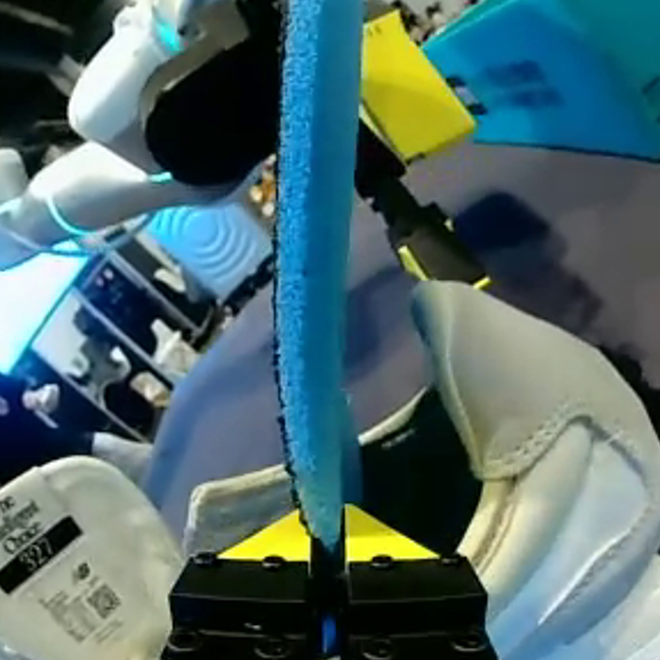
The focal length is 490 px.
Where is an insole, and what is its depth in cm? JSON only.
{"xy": [316, 178], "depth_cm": 6.9}
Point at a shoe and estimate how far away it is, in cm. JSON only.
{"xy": [553, 454], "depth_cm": 9.1}
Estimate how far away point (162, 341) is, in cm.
409.8
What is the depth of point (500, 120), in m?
0.447
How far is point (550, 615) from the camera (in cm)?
8.8
